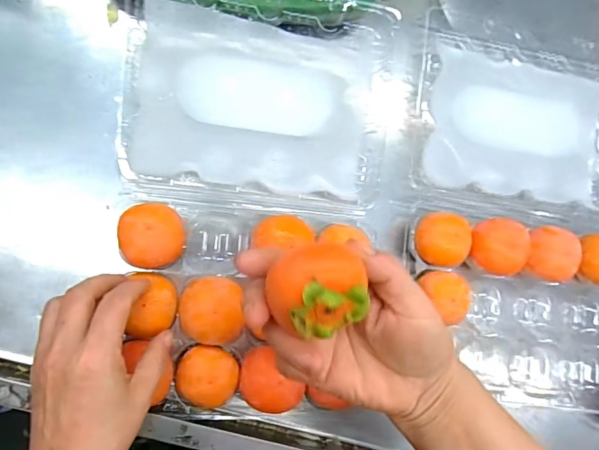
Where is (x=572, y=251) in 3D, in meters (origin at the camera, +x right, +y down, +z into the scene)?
(0.241, 0.025, 0.416)

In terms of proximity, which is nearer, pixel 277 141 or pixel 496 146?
pixel 277 141

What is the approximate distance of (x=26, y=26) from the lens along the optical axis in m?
0.35

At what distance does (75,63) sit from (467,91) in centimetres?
36.1

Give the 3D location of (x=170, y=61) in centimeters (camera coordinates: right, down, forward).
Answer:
(-10.7, -13.3, 35.1)

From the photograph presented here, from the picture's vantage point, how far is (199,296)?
31.8 cm

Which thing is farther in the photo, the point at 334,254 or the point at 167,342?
the point at 167,342

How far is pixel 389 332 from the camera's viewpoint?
0.25 m

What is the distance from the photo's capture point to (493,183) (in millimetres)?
431

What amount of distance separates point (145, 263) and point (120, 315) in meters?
0.06

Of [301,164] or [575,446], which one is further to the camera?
[575,446]

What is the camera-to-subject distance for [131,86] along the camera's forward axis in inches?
13.13

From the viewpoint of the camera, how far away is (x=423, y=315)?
0.808 feet

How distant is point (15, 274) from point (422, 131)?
0.38 metres

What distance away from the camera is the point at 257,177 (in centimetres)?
36.5

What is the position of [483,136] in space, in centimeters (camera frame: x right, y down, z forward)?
(17.5, -8.4, 44.7)

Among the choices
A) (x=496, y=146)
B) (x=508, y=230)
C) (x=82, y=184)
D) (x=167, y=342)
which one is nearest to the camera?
(x=167, y=342)

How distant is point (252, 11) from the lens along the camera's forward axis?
0.37m

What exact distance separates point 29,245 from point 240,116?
0.688ft

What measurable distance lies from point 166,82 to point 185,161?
0.215 feet

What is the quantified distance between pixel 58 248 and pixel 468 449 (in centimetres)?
33.4

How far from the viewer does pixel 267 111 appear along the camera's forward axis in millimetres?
385

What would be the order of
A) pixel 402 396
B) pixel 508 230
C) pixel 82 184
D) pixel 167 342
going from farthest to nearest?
pixel 508 230
pixel 82 184
pixel 167 342
pixel 402 396
